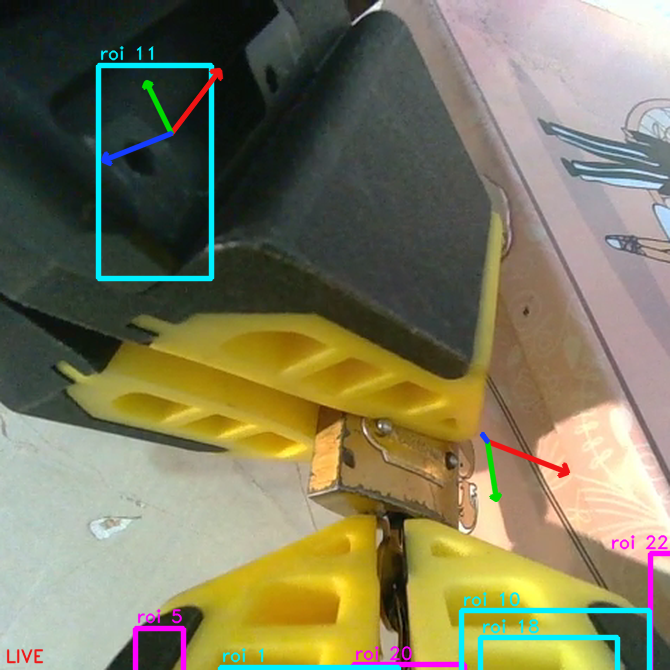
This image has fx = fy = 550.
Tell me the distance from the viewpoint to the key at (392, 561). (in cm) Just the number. 8.7
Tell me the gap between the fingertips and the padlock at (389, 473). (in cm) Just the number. 1.4
